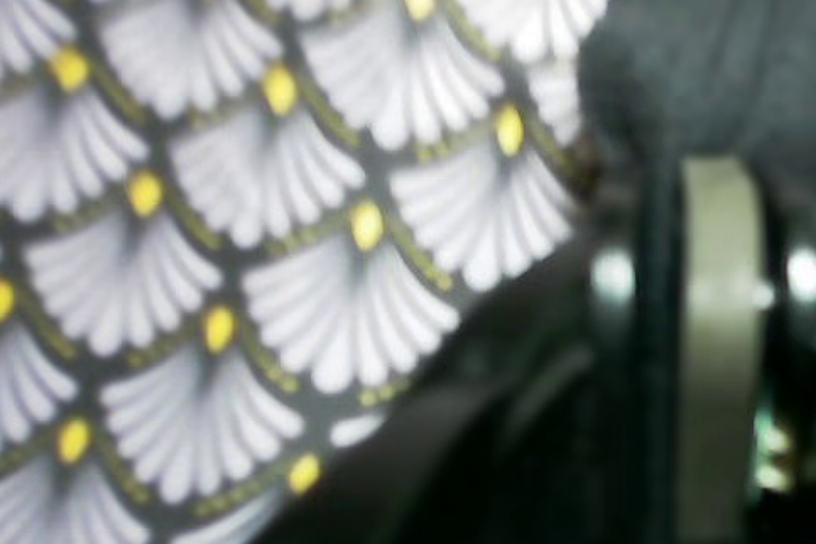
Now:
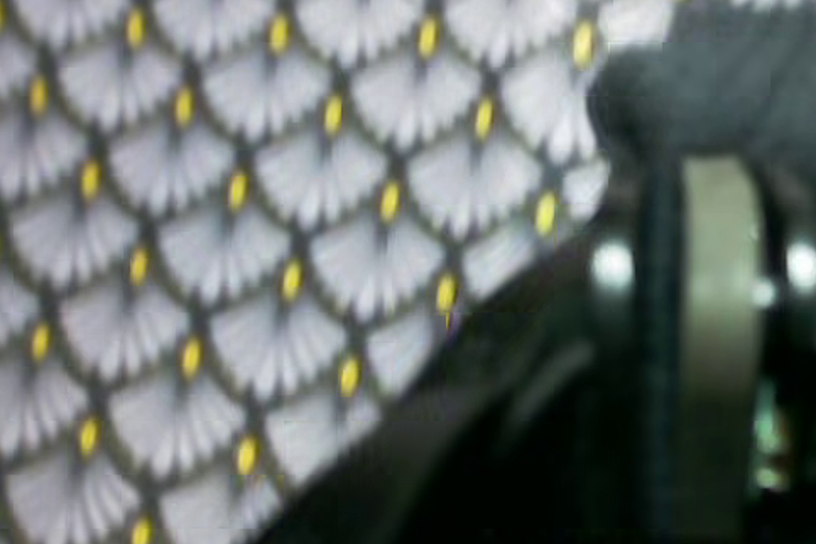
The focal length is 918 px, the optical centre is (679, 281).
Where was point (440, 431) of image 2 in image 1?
on the gripper
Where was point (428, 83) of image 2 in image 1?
[72, 514]
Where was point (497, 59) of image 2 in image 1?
[180, 487]
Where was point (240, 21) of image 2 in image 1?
out of view
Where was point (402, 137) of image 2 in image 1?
out of view
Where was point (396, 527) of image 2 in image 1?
on the gripper
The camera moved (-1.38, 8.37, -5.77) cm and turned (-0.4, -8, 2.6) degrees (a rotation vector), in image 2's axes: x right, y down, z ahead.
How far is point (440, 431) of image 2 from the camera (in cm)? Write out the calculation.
Match in image 1: it moves with the camera, so can't triangulate
Depth: about 7.5 cm
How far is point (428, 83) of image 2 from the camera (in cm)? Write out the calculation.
Match in image 1: (72, 514)
Lens distortion: small
With the camera's turn undone = (72, 514) rotated by (0.4, 8, -2.6) degrees = (252, 512)
Shift in y = 512 - 83 = 429 px
Pixels from centre = 512 - 281 = 231 px
Depth = (focal length * move down - pixels from centre * move ahead) / shift = (918 * 8.37 - 231 * (-5.77)) / 429 = (7683.66 - (-1332.87)) / 429 = 9016.53 / 429 = 21.0 cm
